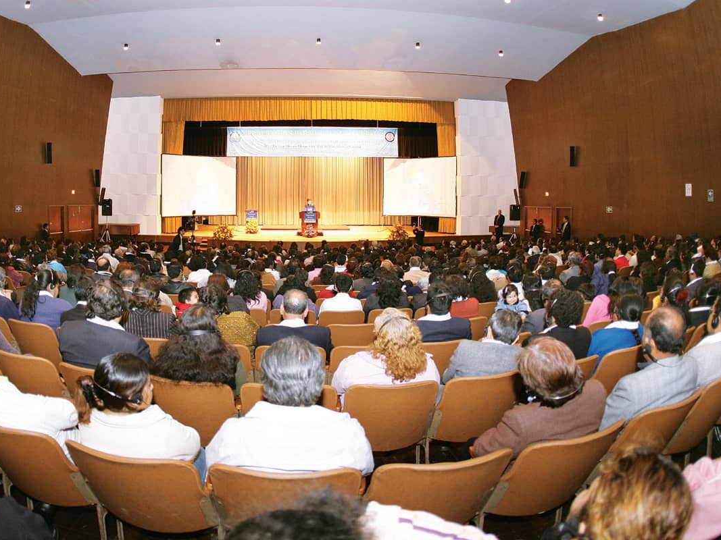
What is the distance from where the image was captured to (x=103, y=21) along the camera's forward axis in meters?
14.5

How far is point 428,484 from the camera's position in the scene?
2.30 meters

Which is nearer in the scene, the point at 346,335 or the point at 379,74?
the point at 346,335

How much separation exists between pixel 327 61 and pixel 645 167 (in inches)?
336

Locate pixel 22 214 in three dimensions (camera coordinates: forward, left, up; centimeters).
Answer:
(1560, 877, 143)

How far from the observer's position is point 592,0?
45.1 feet

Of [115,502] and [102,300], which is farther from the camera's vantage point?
[102,300]

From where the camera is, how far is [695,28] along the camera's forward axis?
13473 mm

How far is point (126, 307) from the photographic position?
4.72m

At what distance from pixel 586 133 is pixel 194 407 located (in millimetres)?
16701

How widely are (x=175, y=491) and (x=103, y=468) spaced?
0.95 ft

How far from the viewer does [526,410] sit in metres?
2.96

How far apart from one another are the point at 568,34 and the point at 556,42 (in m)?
0.37

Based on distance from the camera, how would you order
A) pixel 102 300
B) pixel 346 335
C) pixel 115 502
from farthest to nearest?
pixel 346 335, pixel 102 300, pixel 115 502

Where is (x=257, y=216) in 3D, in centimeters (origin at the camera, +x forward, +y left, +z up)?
(2416, 404, 209)

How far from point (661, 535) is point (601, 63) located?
16.9m

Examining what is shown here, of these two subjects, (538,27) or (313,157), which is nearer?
(538,27)

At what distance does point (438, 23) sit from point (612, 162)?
5.91 metres

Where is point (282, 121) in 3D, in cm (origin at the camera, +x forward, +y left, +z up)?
(2294, 290, 546)

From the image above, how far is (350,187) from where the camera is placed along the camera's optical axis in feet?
83.7

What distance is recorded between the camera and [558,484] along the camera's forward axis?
279 centimetres

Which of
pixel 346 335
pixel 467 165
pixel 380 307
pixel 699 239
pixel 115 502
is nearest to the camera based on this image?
pixel 115 502

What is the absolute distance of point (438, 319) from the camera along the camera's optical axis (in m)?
4.96
